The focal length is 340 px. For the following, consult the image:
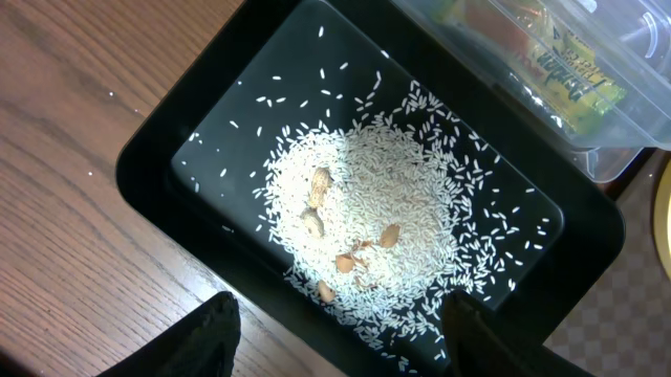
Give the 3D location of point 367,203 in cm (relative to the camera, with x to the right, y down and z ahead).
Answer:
(2.0, 1.0, 23.8)

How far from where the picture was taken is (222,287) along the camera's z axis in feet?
0.796

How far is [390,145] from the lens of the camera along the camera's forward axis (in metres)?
0.238

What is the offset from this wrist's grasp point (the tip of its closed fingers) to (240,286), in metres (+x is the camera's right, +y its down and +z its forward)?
(-0.058, 0.025, 0.110)

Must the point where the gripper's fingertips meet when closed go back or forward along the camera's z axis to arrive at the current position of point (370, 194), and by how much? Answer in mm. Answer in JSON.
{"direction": "forward", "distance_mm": 143}

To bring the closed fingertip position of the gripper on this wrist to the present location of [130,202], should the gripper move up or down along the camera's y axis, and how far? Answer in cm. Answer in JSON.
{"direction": "up", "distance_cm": 2.6}

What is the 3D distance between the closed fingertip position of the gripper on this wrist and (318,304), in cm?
15.5

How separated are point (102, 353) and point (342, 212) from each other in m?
0.200

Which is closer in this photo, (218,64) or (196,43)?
(218,64)

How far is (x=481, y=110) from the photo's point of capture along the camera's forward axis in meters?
0.222

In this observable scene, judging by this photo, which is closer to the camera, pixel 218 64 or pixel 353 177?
pixel 218 64

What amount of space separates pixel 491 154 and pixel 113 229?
0.892ft

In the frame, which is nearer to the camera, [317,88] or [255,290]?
[255,290]

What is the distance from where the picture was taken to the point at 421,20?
219 mm

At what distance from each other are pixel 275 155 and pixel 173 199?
7.6 cm

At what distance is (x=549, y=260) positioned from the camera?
246 millimetres

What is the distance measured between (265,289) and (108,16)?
0.700 feet

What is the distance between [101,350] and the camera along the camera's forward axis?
0.791ft

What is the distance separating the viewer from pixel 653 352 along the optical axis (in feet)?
0.846

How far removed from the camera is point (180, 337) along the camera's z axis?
6.6 centimetres

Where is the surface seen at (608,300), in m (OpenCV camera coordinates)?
(0.204, 0.084, 0.254)

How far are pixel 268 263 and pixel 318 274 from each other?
0.036m

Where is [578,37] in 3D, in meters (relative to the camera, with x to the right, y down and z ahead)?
(0.148, -0.094, 0.207)

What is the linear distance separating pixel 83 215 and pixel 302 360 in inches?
7.34

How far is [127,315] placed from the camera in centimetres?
24.0
